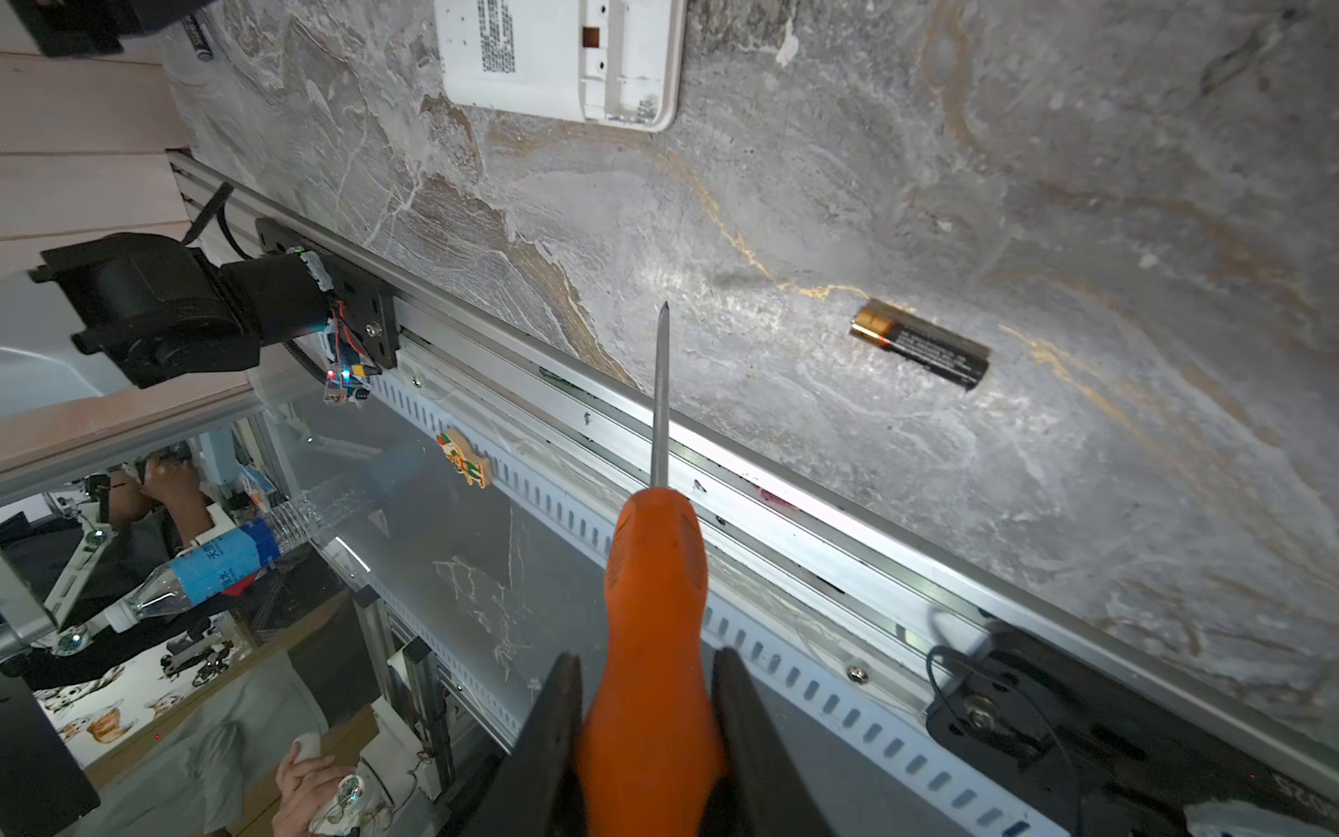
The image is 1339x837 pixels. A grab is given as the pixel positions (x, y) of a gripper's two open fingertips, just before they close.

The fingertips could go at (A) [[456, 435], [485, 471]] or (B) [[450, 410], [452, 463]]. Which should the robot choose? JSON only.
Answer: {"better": "B", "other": "too_narrow"}

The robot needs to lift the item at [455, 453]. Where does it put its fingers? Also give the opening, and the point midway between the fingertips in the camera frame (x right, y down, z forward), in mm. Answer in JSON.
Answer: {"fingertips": [[444, 416], [498, 490]], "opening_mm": 70, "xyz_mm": [-133, 31, 369]}

